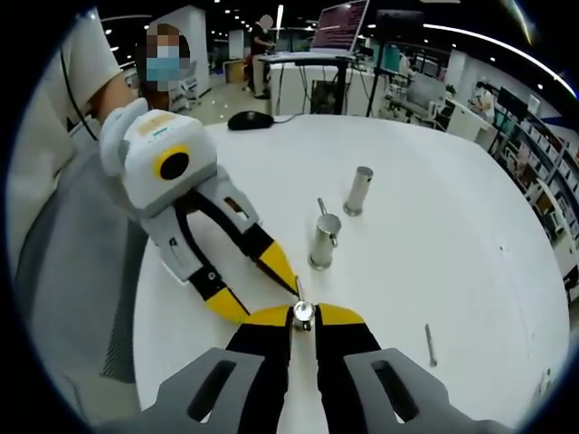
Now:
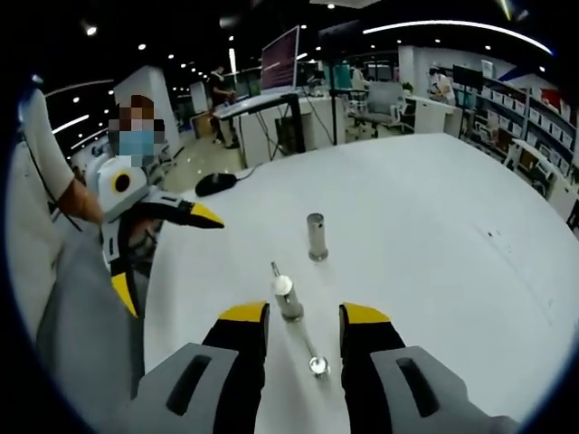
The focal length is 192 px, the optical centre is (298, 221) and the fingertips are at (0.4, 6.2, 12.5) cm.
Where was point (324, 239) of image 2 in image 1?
[364, 196]
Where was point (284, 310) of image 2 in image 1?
[316, 254]
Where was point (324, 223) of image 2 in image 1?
[372, 178]
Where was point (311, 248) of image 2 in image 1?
[348, 201]
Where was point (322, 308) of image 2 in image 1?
[349, 263]
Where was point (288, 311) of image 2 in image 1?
[319, 256]
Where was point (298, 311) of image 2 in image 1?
[326, 260]
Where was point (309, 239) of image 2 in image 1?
[351, 191]
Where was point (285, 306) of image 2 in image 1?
[320, 249]
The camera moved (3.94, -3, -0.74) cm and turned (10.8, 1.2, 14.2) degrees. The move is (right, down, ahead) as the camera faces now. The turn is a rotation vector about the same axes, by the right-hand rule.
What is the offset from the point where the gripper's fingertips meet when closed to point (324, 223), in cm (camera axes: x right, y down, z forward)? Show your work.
In image 1: (372, 178)
Lens distortion: too large to triangulate
Depth by eye: about 21.8 cm
Right of the camera = (x - centre x) * depth / focal length = (324 - 298) * 21.8 / 192 = 3.0 cm
Down from the camera = (y - centre y) * depth / focal length = (223 - 221) * 21.8 / 192 = 0.2 cm
From the fingertips = (right, down, depth) - fingertips = (3.0, 0.2, 21.8) - (0.4, 6.2, 12.5) = (2.6, -6.0, 9.3) cm
If I closed now, would that point be between the fingertips? no
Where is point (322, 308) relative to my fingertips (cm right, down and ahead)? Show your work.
In image 1: (349, 263)
Lens distortion: small
Corrected for the turn = (349, 263) rotated by (-10.8, -1.2, -14.2) degrees = (361, 288)
Parallax in x = 361 - 322 = 39 px
Pixels from centre = 361 - 298 = 63 px
Depth = (focal length * move right - pixels from centre * move ahead) / parallax = (192 * 3.94 - 63 * (-0.74)) / 39 = (756.48 - (-46.62)) / 39 = 803.1 / 39 = 20.6 cm
Right of the camera: about 2.8 cm
Down from the camera: about 10.2 cm
From the fingertips = (right, down, depth) - fingertips = (2.8, 10.2, 20.6) - (0.4, 6.2, 12.5) = (2.4, 4.0, 8.1) cm
If I closed now, would that point be between the fingertips? no
